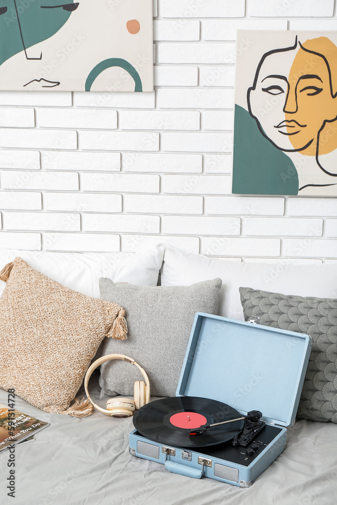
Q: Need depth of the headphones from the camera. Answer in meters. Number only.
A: 1.85
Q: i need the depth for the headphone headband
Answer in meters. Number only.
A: 1.96
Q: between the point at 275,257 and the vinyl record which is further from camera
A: point at 275,257
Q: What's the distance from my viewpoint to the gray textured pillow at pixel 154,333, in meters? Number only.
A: 1.94
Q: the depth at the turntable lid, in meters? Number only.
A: 1.83
